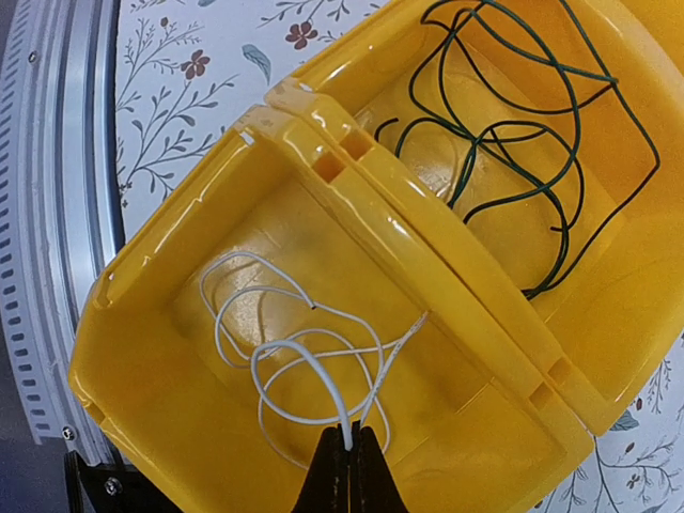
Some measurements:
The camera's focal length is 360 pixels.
Is the spot at (337, 133) set back farther from the camera than the spot at (279, 64)? True or false?
false
I want to know how far the spot at (389, 377) is from the camera. Answer in a sentence.
From the lens, the spot at (389, 377) is about 16.5 centimeters away.
Let me know the depth of the spot at (529, 204). Answer in a sentence.
In camera coordinates, the spot at (529, 204) has a depth of 16.4 centimeters.
how far between the spot at (279, 64) and the spot at (169, 398)
Answer in a sentence.
The direct distance between the spot at (279, 64) and the spot at (169, 398) works out to 17.1 centimeters.
Ranking the spot at (191, 300) and the spot at (169, 398) by distance from the camera, which comes out farther? Answer in a sentence.
Between the spot at (169, 398) and the spot at (191, 300), the one that lies farther from the camera is the spot at (191, 300).
Range to the spot at (643, 262)? Answer in a sentence.
The spot at (643, 262) has a depth from the camera of 12.1 centimeters.
how far apart the spot at (389, 377) and the spot at (529, 204)
Answer in a sentence.
The direct distance between the spot at (389, 377) and the spot at (529, 204) works out to 10.9 centimeters.
